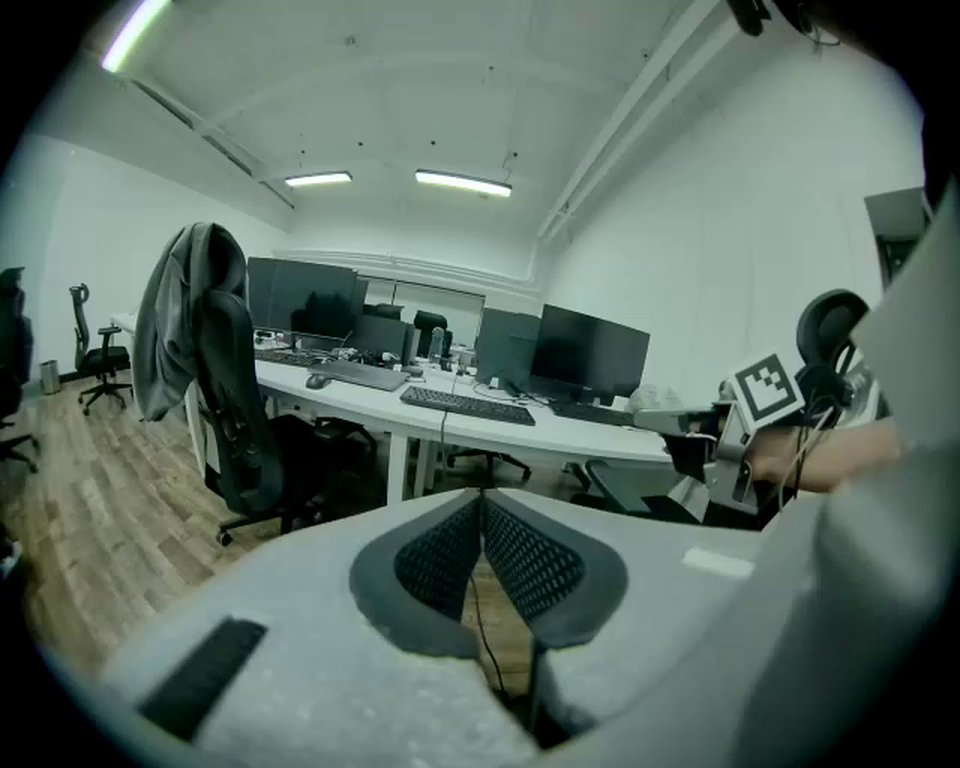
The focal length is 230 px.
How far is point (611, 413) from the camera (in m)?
0.986
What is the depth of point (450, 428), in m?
0.603
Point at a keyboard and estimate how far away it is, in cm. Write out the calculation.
Location: (467, 407)
Endpoints: (403, 393), (532, 418)
Size in the image = sqrt((532 - 403)**2 + (418 - 393)**2) = 131 px
True size ~ 43.8 cm
Distance = focal length * true size / size in the image = 230 * 43.8 / 131 = 76.9 cm
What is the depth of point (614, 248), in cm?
188.7
